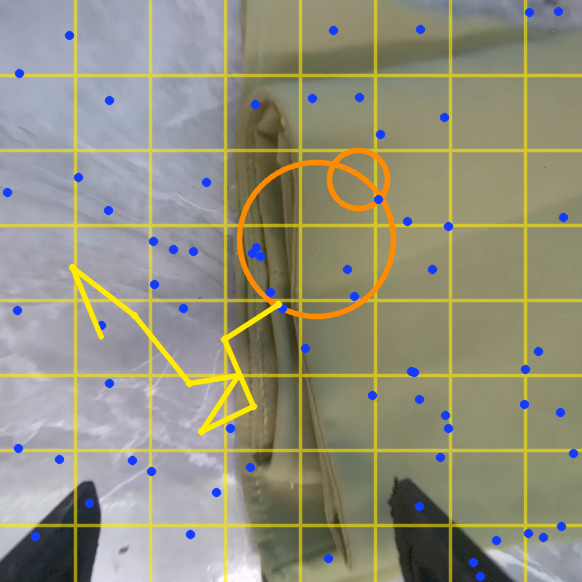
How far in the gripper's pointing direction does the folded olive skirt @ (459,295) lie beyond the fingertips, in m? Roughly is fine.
About 0.07 m
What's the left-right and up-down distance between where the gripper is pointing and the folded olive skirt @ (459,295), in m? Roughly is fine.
Right 0.09 m / up 0.03 m
